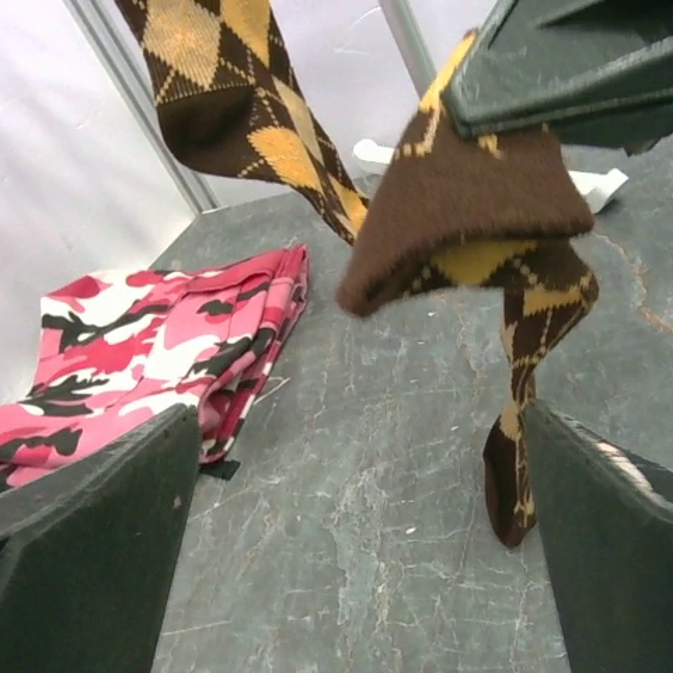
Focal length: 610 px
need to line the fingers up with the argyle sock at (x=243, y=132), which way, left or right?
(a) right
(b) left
b
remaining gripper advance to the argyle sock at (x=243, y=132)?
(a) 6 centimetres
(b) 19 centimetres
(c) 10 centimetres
b
